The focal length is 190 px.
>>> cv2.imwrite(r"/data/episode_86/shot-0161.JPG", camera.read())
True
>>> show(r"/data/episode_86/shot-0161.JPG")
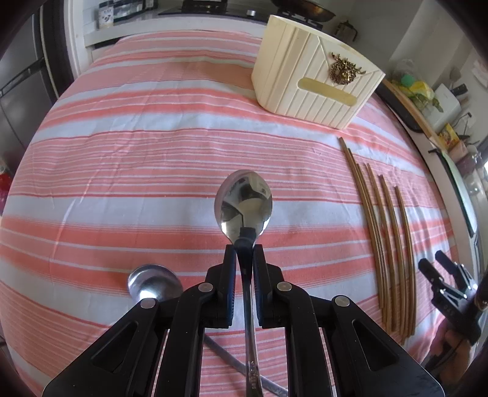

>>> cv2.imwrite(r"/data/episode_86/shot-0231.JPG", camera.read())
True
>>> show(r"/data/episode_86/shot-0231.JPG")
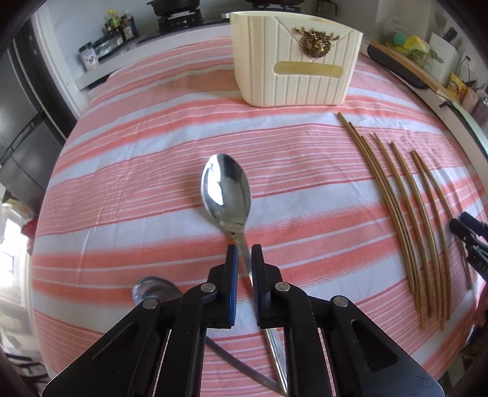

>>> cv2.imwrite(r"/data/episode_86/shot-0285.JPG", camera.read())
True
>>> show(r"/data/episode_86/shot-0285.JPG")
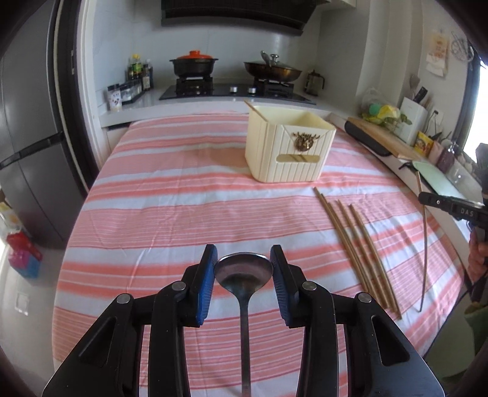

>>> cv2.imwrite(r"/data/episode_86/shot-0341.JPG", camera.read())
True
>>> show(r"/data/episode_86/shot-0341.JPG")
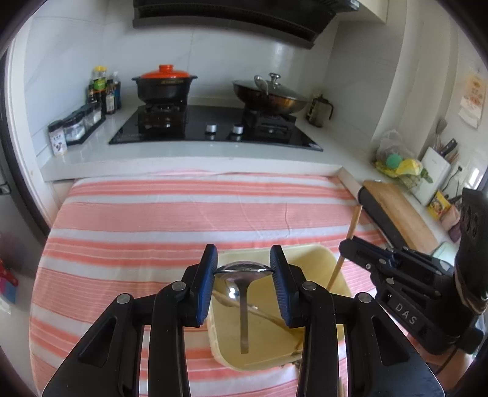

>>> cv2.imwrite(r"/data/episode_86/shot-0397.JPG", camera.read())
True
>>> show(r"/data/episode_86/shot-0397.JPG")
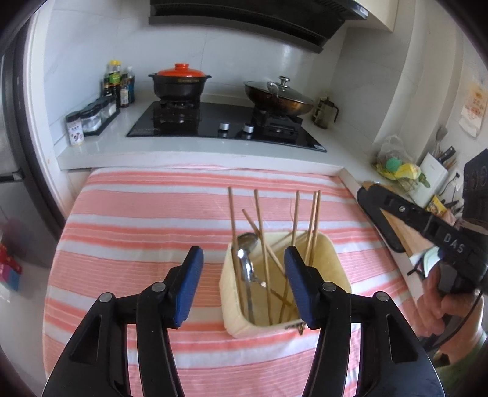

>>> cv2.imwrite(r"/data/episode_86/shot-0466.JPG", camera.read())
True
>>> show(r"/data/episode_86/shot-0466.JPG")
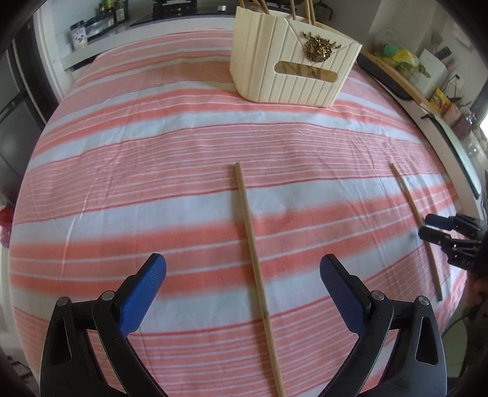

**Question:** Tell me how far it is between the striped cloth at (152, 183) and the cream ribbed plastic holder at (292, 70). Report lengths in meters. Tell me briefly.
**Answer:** Best guess: 0.207 m.

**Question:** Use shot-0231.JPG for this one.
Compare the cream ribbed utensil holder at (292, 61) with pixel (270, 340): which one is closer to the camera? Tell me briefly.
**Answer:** pixel (270, 340)

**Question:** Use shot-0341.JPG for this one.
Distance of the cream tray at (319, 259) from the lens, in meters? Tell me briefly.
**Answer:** 0.223 m or so.

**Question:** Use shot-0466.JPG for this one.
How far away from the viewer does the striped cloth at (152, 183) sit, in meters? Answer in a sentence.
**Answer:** It's roughly 0.156 m from the lens.

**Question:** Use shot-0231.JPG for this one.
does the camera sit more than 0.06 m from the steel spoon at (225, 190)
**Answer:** Yes

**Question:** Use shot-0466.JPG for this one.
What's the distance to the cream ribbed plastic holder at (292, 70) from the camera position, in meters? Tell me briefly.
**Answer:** Somewhere near 0.187 m.

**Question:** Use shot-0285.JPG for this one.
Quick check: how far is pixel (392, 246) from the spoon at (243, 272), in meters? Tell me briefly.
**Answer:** Around 0.342 m, point to point.

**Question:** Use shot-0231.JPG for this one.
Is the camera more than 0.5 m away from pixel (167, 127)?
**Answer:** No

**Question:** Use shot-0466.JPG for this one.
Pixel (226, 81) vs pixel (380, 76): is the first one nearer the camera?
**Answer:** Yes

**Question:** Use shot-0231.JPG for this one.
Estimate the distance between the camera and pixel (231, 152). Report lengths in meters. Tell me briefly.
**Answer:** Maybe 0.186 m.

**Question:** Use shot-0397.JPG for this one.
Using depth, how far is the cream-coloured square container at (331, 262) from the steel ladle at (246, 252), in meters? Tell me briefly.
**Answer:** Roughly 0.131 m.

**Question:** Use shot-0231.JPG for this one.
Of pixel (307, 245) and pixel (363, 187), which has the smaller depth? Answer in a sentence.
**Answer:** I'd say pixel (307, 245).

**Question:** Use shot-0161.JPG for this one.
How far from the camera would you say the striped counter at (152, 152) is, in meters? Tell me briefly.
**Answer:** Approximately 0.164 m.

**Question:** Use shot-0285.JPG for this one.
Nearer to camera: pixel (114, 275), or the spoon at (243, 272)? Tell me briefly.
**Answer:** The spoon at (243, 272), it seems.

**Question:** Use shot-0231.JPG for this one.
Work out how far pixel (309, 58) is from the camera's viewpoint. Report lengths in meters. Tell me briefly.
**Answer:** 0.161 m.

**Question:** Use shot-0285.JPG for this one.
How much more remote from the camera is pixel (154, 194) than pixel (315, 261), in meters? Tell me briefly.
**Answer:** 0.070 m behind.

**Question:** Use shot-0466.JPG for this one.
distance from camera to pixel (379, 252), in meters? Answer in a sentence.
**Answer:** The camera is 0.153 m from pixel (379, 252).

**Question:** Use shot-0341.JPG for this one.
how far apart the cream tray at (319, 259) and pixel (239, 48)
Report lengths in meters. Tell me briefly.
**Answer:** Estimated: 0.986 m.

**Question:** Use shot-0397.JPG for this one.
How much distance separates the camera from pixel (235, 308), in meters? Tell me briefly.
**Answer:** 0.189 m or so.

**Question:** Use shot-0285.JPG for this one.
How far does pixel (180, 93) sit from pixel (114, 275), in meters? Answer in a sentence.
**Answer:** It comes to 0.801 m.

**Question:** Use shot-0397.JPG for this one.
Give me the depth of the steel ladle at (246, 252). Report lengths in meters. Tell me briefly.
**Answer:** Roughly 0.239 m from the viewpoint.

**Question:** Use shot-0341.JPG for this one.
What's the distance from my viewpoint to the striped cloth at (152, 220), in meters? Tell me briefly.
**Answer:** 0.355 m from the camera.

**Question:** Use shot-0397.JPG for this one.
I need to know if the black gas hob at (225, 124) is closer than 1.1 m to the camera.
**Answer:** Yes

